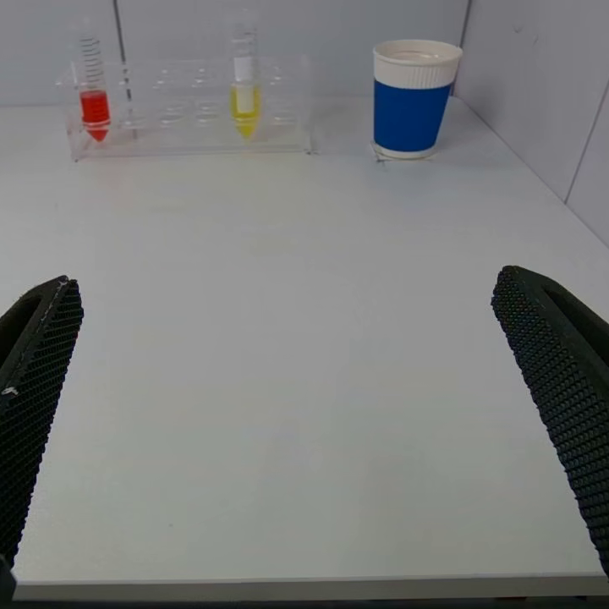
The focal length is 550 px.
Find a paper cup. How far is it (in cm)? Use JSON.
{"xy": [415, 64], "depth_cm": 45.9}
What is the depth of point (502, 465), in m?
0.255
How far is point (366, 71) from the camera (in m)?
0.659
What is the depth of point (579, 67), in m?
0.420
